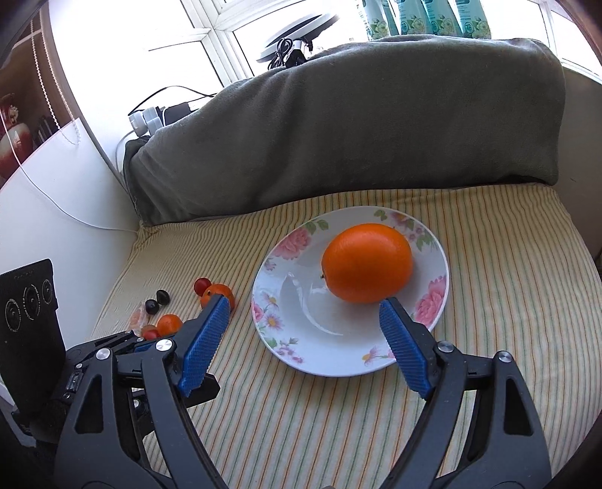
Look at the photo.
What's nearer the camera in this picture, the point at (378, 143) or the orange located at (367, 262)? orange located at (367, 262)
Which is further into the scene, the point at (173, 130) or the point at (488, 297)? point at (173, 130)
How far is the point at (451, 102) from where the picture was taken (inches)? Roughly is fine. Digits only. 7
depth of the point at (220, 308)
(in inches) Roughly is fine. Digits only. 4
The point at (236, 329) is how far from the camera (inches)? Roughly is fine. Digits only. 9
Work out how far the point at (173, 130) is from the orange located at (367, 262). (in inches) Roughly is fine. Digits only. 12
